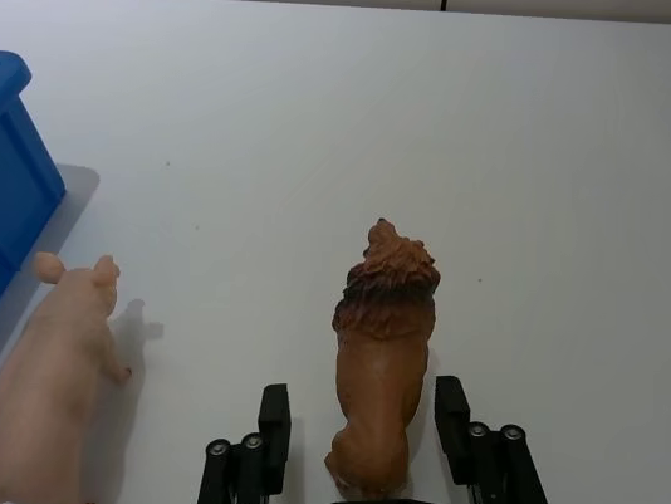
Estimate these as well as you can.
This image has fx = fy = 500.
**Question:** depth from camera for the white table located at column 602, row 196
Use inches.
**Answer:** 10.9

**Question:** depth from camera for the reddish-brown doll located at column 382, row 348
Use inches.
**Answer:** 6.6

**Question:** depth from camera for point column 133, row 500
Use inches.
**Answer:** 6.7

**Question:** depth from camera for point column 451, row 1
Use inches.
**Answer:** 16.6

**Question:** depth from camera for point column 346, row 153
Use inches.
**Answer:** 11.9

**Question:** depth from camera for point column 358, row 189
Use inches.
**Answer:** 11.1

